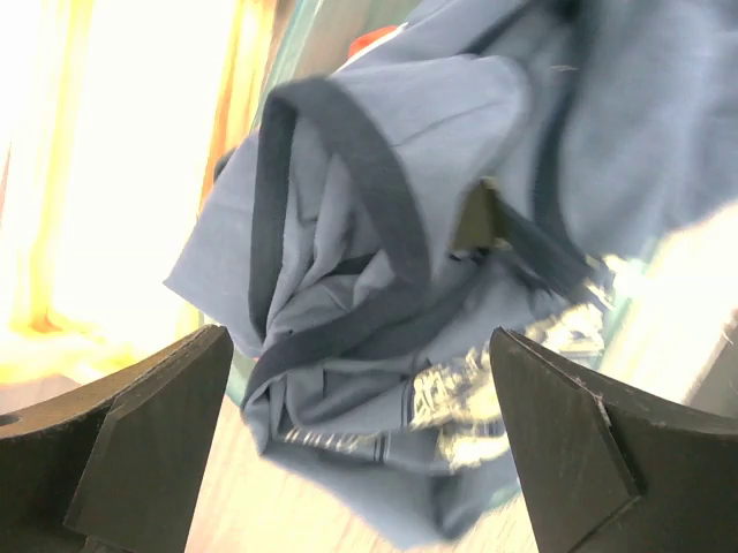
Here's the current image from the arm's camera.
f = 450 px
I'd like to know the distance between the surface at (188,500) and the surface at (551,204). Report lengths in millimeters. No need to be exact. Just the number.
183
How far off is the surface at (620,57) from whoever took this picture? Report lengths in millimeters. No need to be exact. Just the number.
184
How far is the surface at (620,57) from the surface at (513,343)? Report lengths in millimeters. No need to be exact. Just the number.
138
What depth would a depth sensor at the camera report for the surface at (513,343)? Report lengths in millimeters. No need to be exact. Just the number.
128
